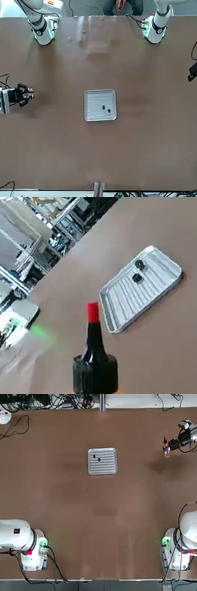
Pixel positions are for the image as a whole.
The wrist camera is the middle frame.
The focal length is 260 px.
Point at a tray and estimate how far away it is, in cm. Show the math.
Location: (150, 291)
Endpoints: (104, 316), (169, 259)
Span in the image = √((169 - 104)² + (316 - 259)²) = 86 px
Physical span ≈ 20.0 cm
Depth = focal length × physical span / span in the image = 260 × 20.0 / 86 = 60.5 cm
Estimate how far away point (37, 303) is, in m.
1.36
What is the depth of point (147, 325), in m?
0.50
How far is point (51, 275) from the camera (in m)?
1.59
